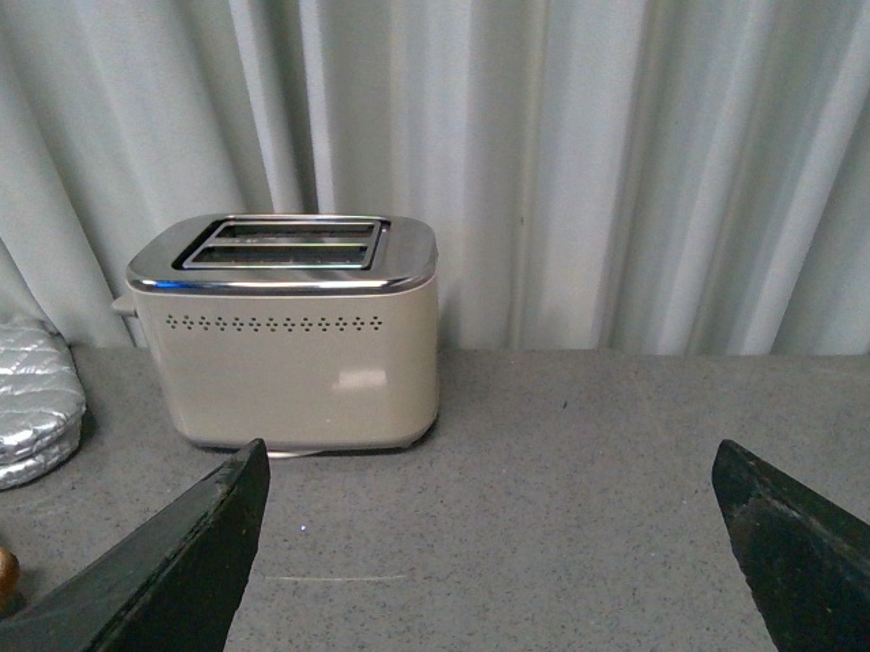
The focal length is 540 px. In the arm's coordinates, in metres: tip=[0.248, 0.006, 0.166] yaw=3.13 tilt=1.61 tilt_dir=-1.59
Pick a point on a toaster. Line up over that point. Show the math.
Toaster: pixel (292, 341)
Going straight down, the gripper lands: below the image
Offset right in the image ≈ -0.123 m
Offset up in the image ≈ 0.293 m
Image right, in the arm's axes = (cos(yaw), sin(yaw)) = (cos(3.13), sin(3.13)) = (-1.000, 0.012)
Image up, in the arm's axes = (-sin(yaw), cos(yaw)) = (-0.012, -1.000)
Move = offset right × image right + offset up × image up = -0.123 × (-1.000, 0.012) + 0.293 × (-0.012, -1.000) = (0.119, -0.294) m
Goal = tip + move = (0.248, 0.006) + (0.119, -0.294) = (0.367, -0.288) m
Length of the move = √(0.119² + (-0.294)²) = 0.317 m
Lined up before the move (within 0.02 m)? 0.317 ≥ 0.02, so no
